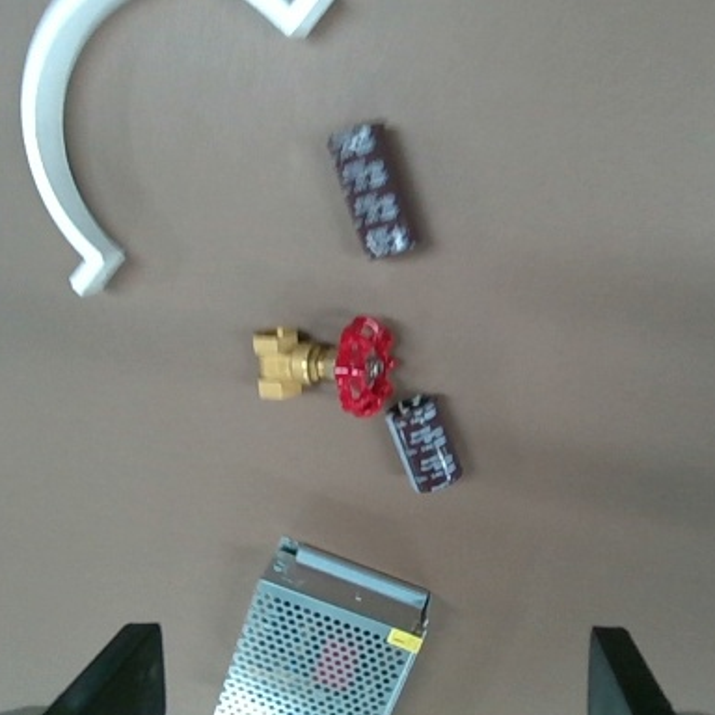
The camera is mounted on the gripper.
Would the red valve remain out ahead of the end effector after it moves 50 cm forward? Write 1 for yes and 0 for no.
0

Would the dark brown electrolytic capacitor at (360, 148) remain out ahead of the end effector after it moves 9.1 cm forward? Write 1 for yes and 0 for no.
1

Sideways and up-down adjustment to point the claw at the red valve in cm?
left by 1.8 cm and up by 6.5 cm

In the wrist-mounted camera's picture, how far above or below the tool's aim does the dark brown electrolytic capacitor at (360, 148) appear in cm?
up by 16.1 cm

Looking at the gripper, is the dark brown electrolytic capacitor at (360, 148) off to its left or its right?
left

